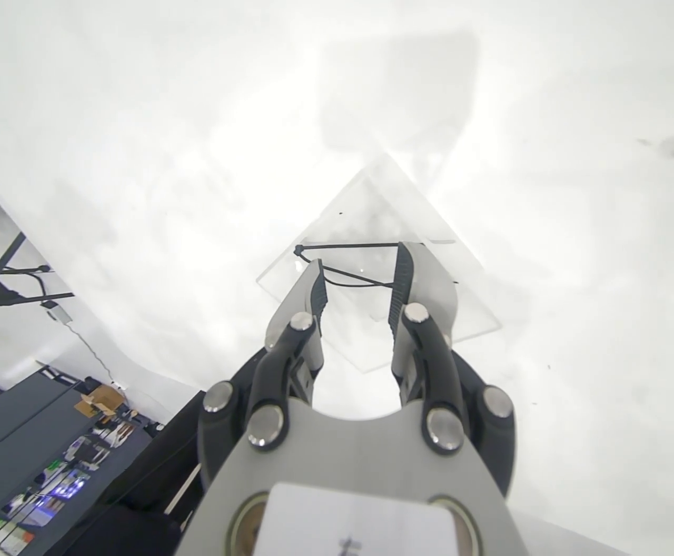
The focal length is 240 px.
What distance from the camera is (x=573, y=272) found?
4.86 inches

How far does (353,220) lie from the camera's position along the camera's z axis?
5.64 inches

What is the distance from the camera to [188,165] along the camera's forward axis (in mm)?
155

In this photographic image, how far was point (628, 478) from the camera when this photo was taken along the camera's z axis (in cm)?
19.9

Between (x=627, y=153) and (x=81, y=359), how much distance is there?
17.050 feet

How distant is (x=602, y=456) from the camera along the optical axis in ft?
0.633

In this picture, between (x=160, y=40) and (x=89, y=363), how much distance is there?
195.40 inches

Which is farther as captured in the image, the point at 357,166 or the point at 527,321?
the point at 527,321

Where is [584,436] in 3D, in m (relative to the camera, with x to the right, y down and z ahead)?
(0.181, 0.141, 0.187)

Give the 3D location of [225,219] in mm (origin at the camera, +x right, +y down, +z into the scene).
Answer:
(-97, -30, 171)

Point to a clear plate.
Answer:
[379, 201]

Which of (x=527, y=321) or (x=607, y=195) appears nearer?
(x=607, y=195)

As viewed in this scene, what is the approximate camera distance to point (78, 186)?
0.645 ft

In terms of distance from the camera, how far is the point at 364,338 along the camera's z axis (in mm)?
199

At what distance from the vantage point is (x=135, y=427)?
14.222 ft

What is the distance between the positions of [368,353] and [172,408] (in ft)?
14.212

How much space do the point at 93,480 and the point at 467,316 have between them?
262.49 inches

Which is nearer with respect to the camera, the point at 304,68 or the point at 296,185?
the point at 304,68
